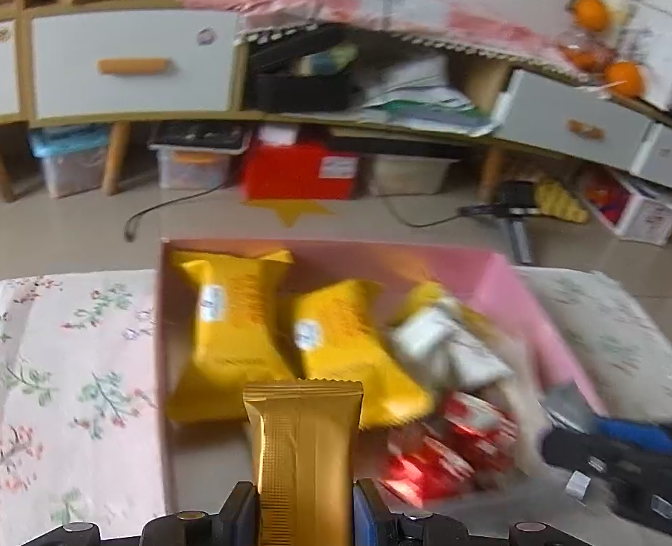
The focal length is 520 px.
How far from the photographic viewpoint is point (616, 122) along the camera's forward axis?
1.116 m

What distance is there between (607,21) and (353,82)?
30.18 inches

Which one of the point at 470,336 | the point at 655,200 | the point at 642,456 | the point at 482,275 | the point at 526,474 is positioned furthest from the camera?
the point at 655,200

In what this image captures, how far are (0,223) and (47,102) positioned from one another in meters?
0.264

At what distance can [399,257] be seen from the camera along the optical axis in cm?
37.3

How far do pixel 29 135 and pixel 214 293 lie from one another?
90.2cm

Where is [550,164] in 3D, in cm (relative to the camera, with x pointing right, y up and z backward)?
(63.7, 34.4, -144.6)

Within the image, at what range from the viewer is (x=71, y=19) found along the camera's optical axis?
723mm

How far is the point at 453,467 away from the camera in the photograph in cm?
24.0

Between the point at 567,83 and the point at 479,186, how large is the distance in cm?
37.5

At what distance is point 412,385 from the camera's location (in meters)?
0.252

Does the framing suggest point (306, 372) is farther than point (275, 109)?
No

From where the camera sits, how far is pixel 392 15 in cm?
90.0

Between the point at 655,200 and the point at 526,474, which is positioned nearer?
the point at 526,474

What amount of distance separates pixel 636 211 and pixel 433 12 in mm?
831

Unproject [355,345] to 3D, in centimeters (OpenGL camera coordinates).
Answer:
(1.0, -3.7, -26.2)

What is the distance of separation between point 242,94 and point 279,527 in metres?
0.916

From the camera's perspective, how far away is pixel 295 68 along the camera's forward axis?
35.37 inches

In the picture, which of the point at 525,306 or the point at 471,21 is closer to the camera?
the point at 525,306

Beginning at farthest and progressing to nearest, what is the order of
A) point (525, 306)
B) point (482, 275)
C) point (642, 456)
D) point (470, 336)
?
point (482, 275) → point (525, 306) → point (470, 336) → point (642, 456)

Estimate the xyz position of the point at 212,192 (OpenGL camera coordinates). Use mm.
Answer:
(-255, 174, -1065)

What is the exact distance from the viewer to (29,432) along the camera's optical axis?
23.8cm

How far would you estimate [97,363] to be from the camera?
0.286 metres
